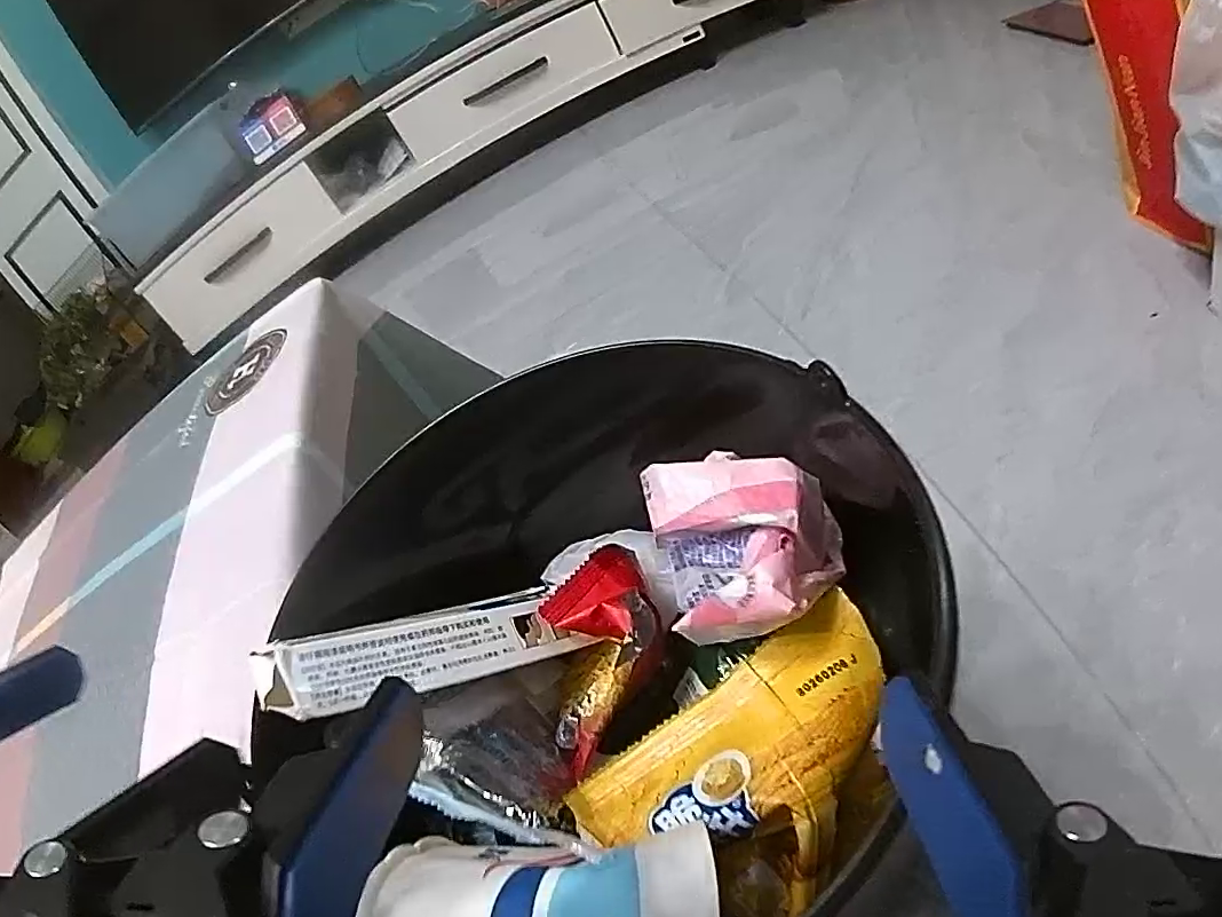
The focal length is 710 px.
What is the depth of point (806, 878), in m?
0.181
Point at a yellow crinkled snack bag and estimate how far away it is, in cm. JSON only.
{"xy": [754, 758], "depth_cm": 19.7}
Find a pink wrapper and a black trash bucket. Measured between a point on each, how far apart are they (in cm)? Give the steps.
Pink wrapper: pixel (747, 536), depth ≈ 21.8 cm
Black trash bucket: pixel (531, 469), depth ≈ 28.6 cm
Difference across the image ≈ 8.3 cm
Depth difference = 28.6 - 21.8 = 6.8 cm
Total distance = √(difference across the image² + depth difference²) = √(8.3² + 6.8²) = 10.7 cm
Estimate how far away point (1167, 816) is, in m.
0.395
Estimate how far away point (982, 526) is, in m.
0.622
